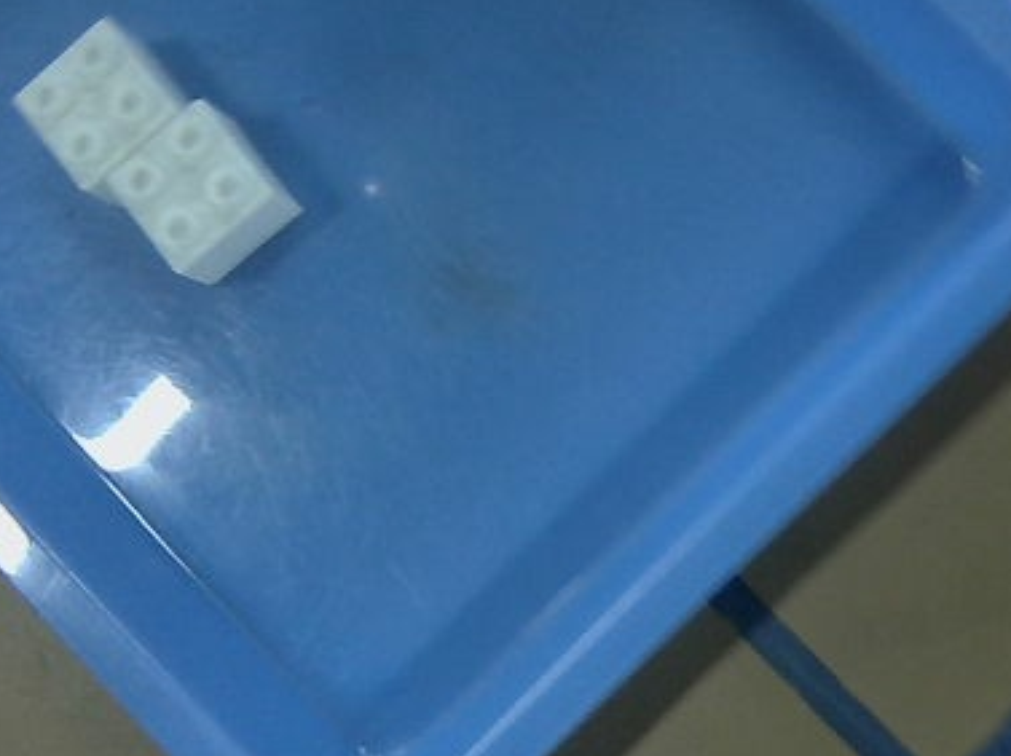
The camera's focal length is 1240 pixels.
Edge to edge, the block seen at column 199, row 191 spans 3.4 cm.
